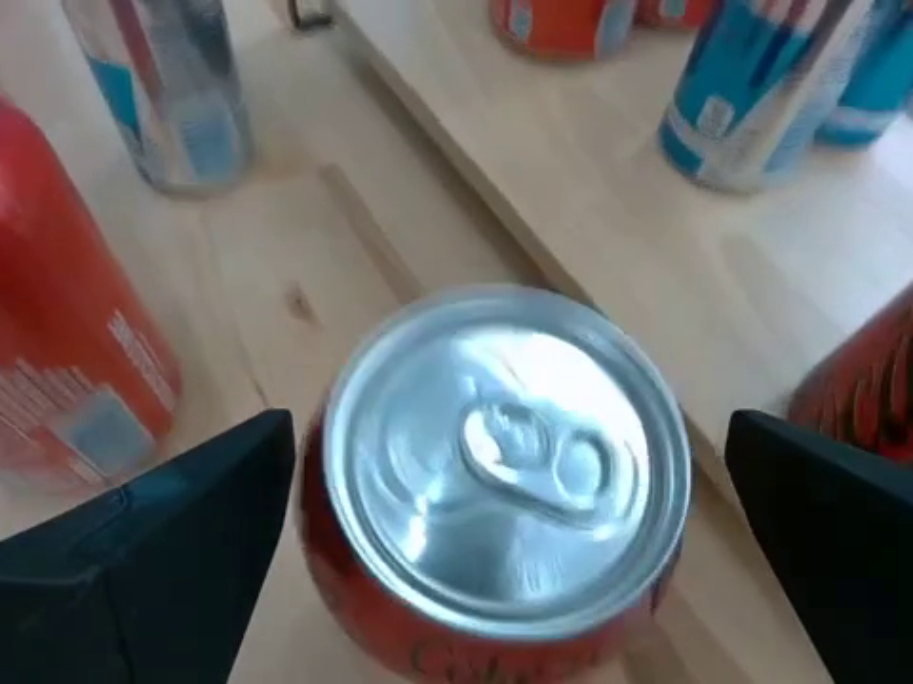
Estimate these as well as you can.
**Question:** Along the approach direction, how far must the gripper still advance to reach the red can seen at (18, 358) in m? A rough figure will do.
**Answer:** about 0.03 meters

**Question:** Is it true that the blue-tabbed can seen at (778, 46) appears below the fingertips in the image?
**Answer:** no

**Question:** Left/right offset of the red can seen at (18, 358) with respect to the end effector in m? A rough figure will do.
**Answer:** 0.11 meters to the left

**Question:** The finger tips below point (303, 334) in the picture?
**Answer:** yes

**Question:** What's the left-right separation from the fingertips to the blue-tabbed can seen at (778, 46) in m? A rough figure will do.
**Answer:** 0.08 meters to the right

